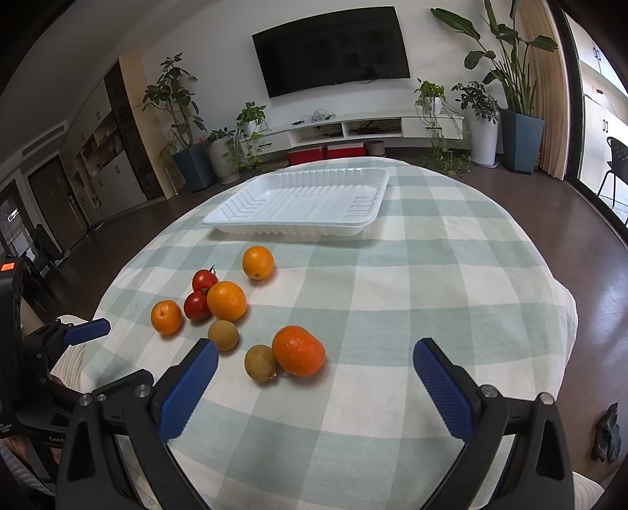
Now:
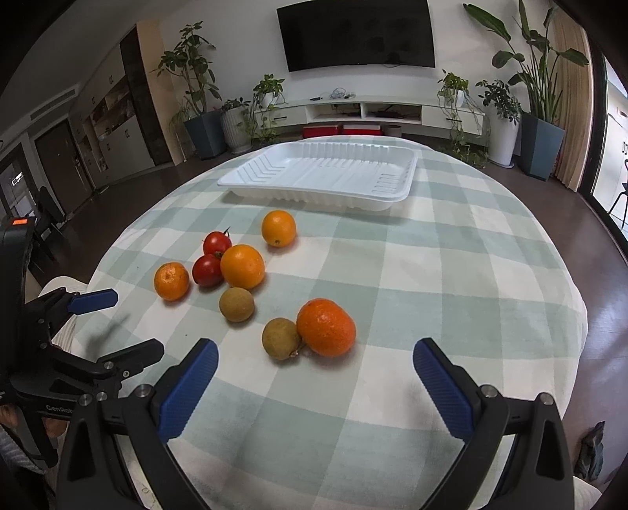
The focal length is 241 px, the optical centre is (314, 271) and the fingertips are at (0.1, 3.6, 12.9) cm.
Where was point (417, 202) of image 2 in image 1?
[389, 222]
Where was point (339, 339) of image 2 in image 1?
[306, 361]
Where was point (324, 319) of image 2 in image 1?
[291, 344]
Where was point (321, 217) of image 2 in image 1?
[298, 247]
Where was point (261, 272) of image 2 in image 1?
[244, 305]
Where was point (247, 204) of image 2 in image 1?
[231, 240]
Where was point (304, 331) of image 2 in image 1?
[277, 355]
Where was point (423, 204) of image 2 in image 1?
[395, 222]
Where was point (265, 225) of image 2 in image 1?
[245, 261]
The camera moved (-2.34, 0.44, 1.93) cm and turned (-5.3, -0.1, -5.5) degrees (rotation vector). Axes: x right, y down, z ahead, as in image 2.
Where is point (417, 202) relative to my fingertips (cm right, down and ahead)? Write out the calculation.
Same point in image 1: (389, 222)
Lens distortion: too large to triangulate
Estimated depth ≈ 27.0 cm
Right of the camera ≈ 12.8 cm
Down from the camera ≈ -8.5 cm
From the fingertips = (right, down, depth) - fingertips = (12.8, -8.5, 27.0) - (0.1, 3.6, 12.9) = (12.7, -12.1, 14.1) cm
Between the fingers? no
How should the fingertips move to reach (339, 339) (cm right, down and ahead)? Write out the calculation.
Same point in image 1: (306, 361)
Lens distortion: small
Corrected for the turn = (306, 361) rotated by (5.3, 0.1, 5.5) degrees = (299, 335)
Parallax in x = 299 - 339 = -40 px
Pixels from centre = 299 - 314 = -15 px
Depth = (focal length * move right - pixels from centre * move ahead) / parallax = (241 * (-2.34) - (-15) * 1.93) / (-40) = (-563.94 - (-28.95)) / (-40) = -534.99 / (-40) = 13.4 cm
Right of the camera = (x - centre x) * depth / focal length = (339 - 314) * 13.4 / 241 = 1.4 cm
Down from the camera = (y - centre y) * depth / focal length = (339 - 271) * 13.4 / 241 = 3.8 cm
From the fingertips = (right, down, depth) - fingertips = (1.4, 3.8, 13.4) - (0.1, 3.6, 12.9) = (1.3, 0.2, 0.5) cm
Between the fingers? yes
